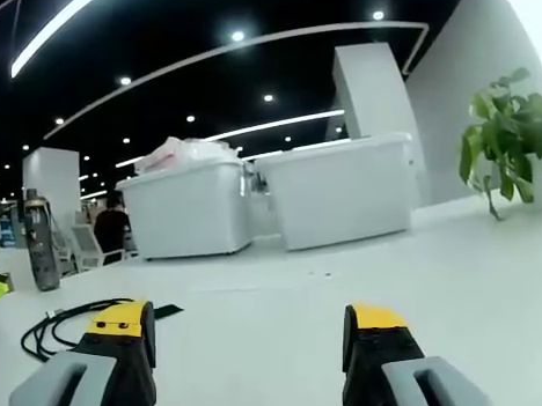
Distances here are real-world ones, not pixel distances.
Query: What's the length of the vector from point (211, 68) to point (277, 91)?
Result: 1.34 m.
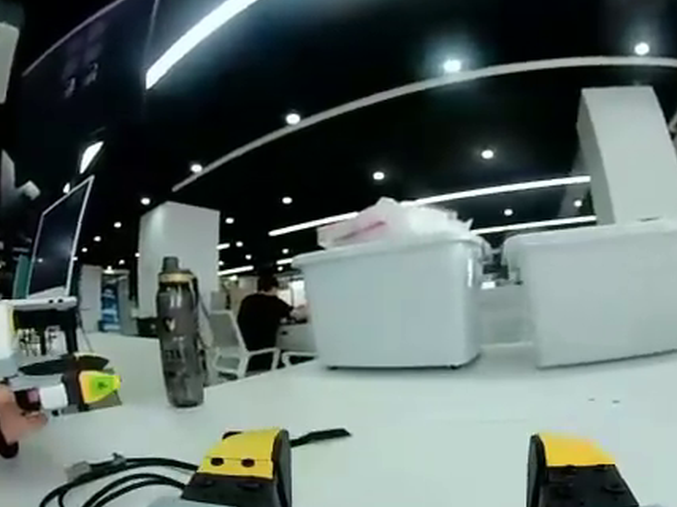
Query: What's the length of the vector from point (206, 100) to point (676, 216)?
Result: 4.29 m.
